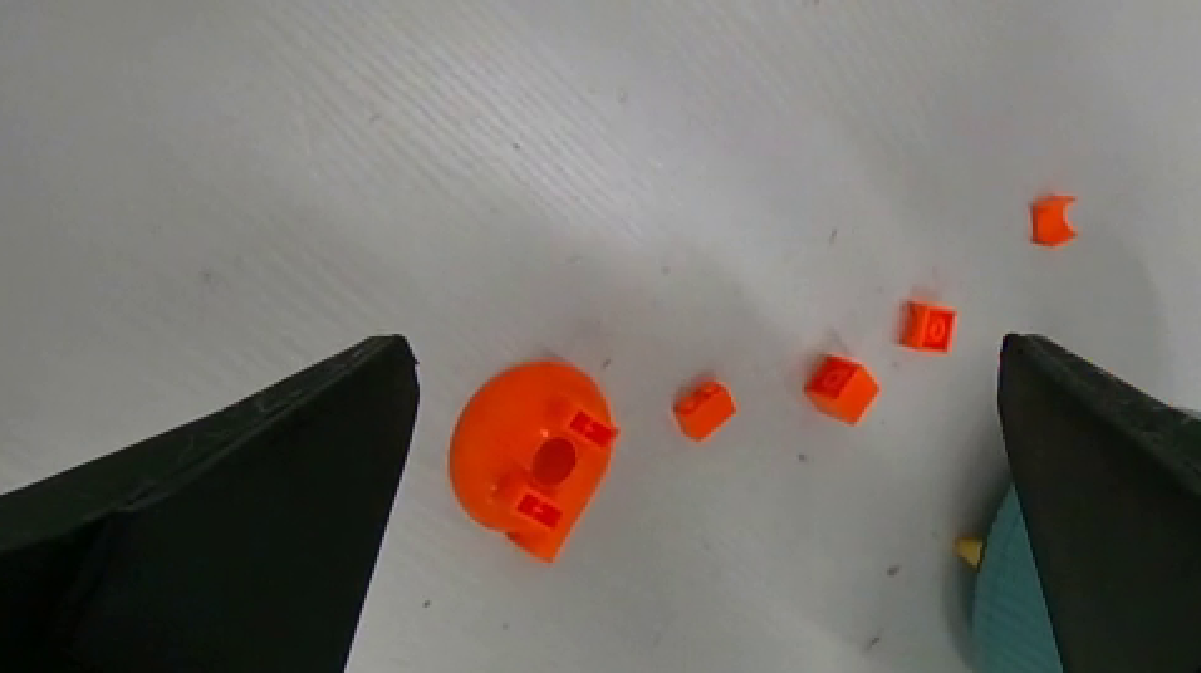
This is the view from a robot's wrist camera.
The span of the rounded orange lego near (533, 438) from edge to edge is 4 centimetres.
The estimated depth of the rounded orange lego near (533, 438) from the camera is 25 centimetres.
